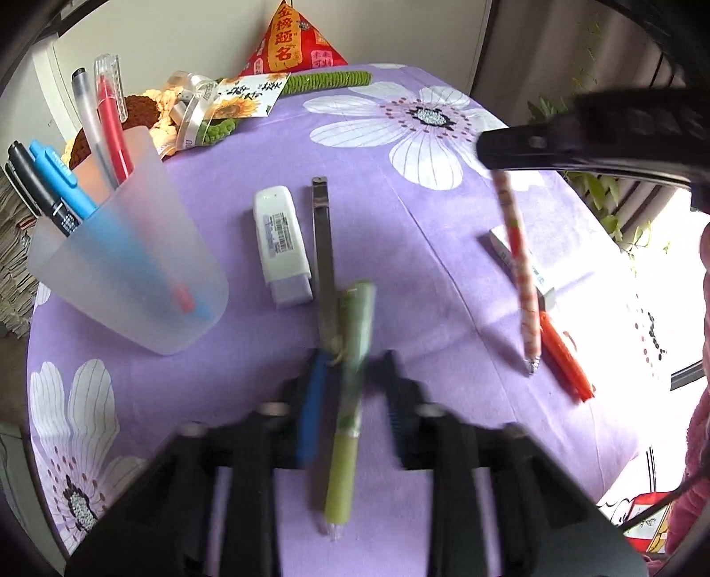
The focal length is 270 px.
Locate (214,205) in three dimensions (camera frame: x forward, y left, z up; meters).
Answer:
(0.173, 0.103, 0.061)

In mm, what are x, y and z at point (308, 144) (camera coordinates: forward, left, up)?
(209, 42, 126)

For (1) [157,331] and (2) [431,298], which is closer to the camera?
(1) [157,331]

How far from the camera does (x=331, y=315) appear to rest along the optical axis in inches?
5.28

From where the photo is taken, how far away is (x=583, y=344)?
0.131 metres

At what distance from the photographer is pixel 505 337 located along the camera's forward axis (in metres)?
0.134

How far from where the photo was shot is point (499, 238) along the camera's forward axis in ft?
0.507

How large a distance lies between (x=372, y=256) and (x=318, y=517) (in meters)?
0.141

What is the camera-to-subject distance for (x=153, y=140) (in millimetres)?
181

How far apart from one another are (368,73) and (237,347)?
351 millimetres

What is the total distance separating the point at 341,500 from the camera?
3.51 inches

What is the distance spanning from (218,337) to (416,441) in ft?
0.359

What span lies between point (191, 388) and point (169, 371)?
0.059 ft

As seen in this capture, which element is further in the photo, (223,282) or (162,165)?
(223,282)

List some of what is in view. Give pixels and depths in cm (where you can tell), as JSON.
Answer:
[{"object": "green pen", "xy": [351, 391], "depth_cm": 11.4}, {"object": "metal knife", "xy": [323, 240], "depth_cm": 15.4}, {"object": "frosted cup", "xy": [129, 266], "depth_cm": 7.2}, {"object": "white eraser", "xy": [282, 242], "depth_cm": 13.9}, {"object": "worktop", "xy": [422, 249], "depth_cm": 15.9}, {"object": "small white box", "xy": [510, 249]}]

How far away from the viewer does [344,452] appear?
10.0cm

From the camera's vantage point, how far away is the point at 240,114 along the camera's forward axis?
19.9cm
